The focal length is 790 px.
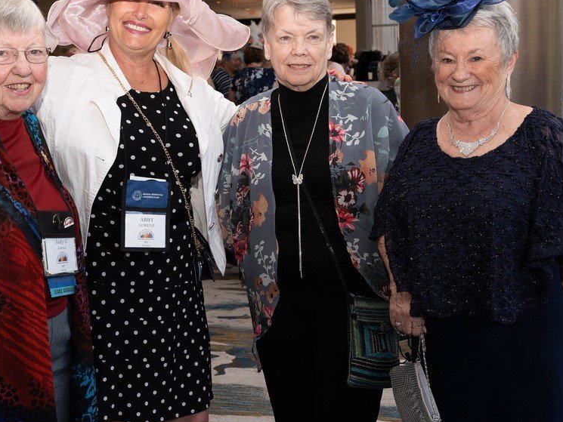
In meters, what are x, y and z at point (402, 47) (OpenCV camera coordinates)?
(0.54, -0.73, 3.55)

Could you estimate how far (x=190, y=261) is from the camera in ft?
7.39

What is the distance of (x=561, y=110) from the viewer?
4.04 metres

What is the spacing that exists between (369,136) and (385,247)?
32 cm

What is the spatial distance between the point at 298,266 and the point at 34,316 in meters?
0.76

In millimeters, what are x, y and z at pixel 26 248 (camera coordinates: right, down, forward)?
(-543, 81, 1658)

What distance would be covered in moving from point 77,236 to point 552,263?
109 cm

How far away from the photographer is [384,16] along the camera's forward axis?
2136cm

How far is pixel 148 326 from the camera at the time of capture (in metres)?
2.15

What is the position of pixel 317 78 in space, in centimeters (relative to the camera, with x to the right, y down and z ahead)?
(10, -37, 220)

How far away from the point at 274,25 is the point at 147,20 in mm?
360

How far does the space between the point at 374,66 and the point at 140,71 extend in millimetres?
9573

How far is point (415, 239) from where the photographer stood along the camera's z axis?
1903mm

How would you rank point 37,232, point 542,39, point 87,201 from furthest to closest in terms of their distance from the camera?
1. point 542,39
2. point 87,201
3. point 37,232

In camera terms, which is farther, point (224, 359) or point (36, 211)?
point (224, 359)

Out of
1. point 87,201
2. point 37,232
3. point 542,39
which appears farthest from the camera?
point 542,39

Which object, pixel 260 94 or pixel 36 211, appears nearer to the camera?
pixel 36 211

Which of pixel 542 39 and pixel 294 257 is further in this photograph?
pixel 542 39

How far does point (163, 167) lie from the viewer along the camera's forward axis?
85.3 inches

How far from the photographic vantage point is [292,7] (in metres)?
2.14

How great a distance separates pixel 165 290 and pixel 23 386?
1.92ft

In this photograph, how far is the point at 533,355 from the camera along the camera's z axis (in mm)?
1860

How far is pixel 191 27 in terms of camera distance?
2488 millimetres
